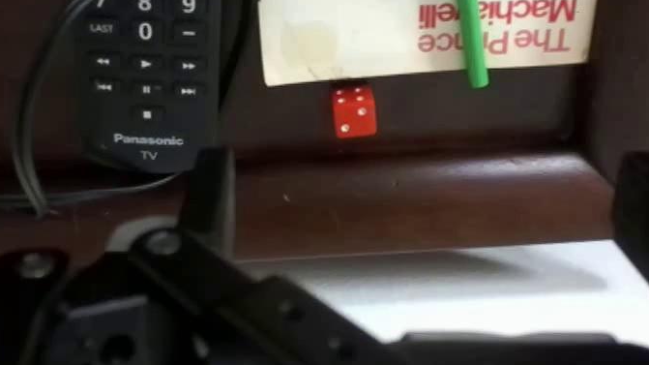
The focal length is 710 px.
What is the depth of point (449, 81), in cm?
27.9
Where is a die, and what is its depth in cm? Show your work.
Pixel: (353, 101)
Edges: (351, 85), (356, 136)
Size in pixels = sqrt((356 - 351)**2 + (136 - 85)**2) = 51 px
Actual size ~ 2.0 cm
Depth = focal length * actual size / size in pixels = 710 * 2.0 / 51 = 27.8 cm
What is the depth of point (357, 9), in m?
0.262
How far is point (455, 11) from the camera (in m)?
0.263
